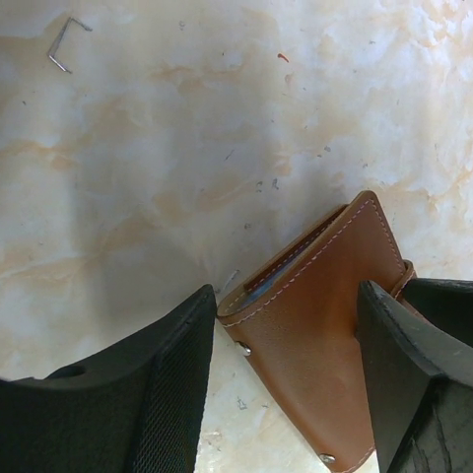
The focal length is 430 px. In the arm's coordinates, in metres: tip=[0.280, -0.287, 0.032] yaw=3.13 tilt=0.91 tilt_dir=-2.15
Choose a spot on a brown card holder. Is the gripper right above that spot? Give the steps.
Brown card holder: at (288, 314)
Going straight down, the gripper lands at: (287, 291)
Offset right in the picture: about 0.000 m
Offset up in the picture: about -0.009 m
Picture right, in the arm's axes = (cos(yaw), sin(yaw)) = (cos(3.13), sin(3.13)) = (-1.000, 0.012)
Picture up, in the arm's axes = (-sin(yaw), cos(yaw)) = (-0.012, -1.000)
Move = offset right * picture right + offset up * picture up = 0.000 * (-1.000, 0.012) + (-0.009) * (-0.012, -1.000) = (0.000, 0.009) m
Target = tip + move = (0.280, -0.287) + (0.000, 0.009) = (0.280, -0.278) m
Length of the move = sqrt(0.000^2 + 0.009^2) = 0.009 m
Lined up (within 0.02 m)? 0.009 < 0.02, so yes
